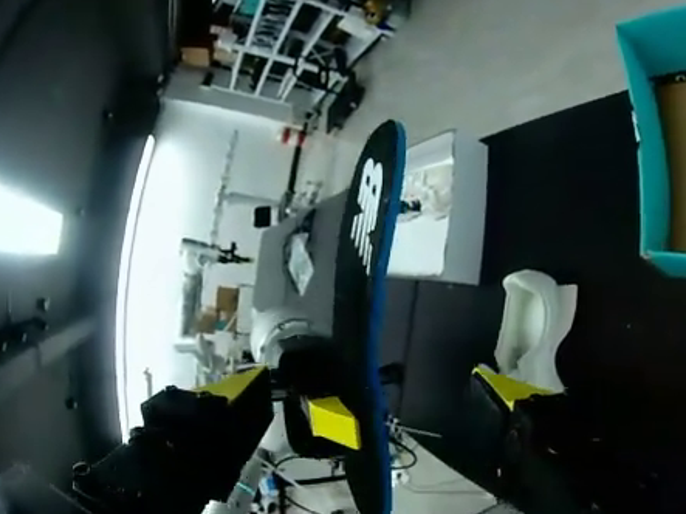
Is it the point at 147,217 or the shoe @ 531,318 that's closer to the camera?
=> the shoe @ 531,318
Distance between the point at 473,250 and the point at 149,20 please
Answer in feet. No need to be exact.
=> roughly 15 feet
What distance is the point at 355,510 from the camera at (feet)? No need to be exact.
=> roughly 7 feet
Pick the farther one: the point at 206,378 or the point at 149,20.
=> the point at 149,20
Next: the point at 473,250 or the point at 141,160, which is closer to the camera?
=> the point at 473,250
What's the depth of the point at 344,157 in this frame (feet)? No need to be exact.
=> roughly 11 feet
